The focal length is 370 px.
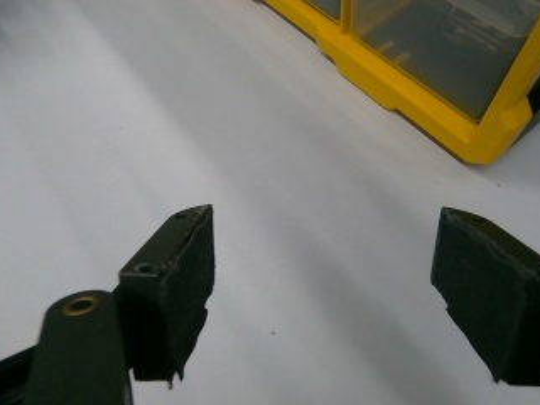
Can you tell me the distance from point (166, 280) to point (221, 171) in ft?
0.604

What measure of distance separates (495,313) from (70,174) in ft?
0.902

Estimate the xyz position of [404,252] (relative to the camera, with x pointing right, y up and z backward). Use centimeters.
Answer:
(7.6, -2.8, -20.3)

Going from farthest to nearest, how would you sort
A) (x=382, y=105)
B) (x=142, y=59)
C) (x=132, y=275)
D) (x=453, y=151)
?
(x=142, y=59) > (x=382, y=105) > (x=453, y=151) > (x=132, y=275)

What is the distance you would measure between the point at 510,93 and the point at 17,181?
0.317m

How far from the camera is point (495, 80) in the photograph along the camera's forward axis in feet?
0.582

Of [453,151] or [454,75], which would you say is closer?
[454,75]

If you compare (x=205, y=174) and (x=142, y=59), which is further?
(x=142, y=59)

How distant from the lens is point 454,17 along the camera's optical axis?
18.0 centimetres

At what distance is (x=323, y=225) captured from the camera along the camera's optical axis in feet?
0.719

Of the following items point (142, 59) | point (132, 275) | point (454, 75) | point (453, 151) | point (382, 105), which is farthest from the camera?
point (142, 59)

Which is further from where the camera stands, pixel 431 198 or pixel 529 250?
pixel 431 198

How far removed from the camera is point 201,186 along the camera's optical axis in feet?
0.807

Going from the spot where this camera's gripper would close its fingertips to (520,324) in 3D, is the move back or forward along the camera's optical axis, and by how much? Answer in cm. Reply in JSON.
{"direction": "back", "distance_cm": 4.5}

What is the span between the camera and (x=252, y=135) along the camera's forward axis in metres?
0.259

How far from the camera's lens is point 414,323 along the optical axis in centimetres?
18.6

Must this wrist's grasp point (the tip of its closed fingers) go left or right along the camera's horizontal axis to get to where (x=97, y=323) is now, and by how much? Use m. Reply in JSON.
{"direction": "left", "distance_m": 0.044}

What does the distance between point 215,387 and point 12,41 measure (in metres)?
0.368

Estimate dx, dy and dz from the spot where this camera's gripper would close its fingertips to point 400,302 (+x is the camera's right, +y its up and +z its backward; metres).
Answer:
(0.055, -0.047, -0.080)

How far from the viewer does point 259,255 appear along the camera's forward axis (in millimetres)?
217

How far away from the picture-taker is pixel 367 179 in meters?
0.229

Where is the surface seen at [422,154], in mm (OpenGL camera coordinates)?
(99, 31, -231)

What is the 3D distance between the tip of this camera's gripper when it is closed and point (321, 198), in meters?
0.118

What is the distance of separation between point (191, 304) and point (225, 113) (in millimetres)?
210

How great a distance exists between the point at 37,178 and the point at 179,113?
0.111m

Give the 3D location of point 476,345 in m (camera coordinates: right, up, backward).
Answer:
(0.046, -0.032, -0.080)

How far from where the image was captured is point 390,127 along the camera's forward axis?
245mm
